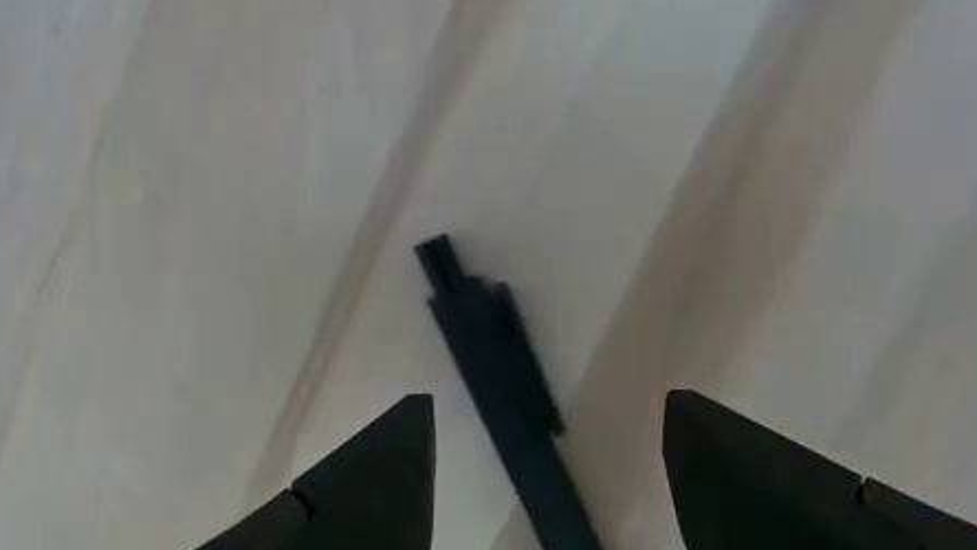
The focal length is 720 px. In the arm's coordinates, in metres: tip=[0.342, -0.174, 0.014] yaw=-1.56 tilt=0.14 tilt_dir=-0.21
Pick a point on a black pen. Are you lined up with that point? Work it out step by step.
Black pen: at (518, 416)
Spot straight below the gripper: (532, 376)
Error right in the picture ~ -0.003 m
Error up in the picture ~ -0.008 m
Picture right, in the arm's axes = (cos(yaw), sin(yaw)) = (cos(-1.56), sin(-1.56)) = (0.011, -1.000)
Picture up, in the arm's axes = (-sin(yaw), cos(yaw)) = (1.000, 0.011)
Move = error right * picture right + error up * picture up = -0.003 * (0.011, -1.000) + (-0.008) * (1.000, 0.011) = (-0.008, 0.003) m
New position = tip + move = (0.342, -0.174) + (-0.008, 0.003) = (0.334, -0.171) m
Distance to move = sqrt((-0.008)**2 + 0.003**2) = 0.009 m
Lined up (within 0.02 m)? 0.009 < 0.02, so yes
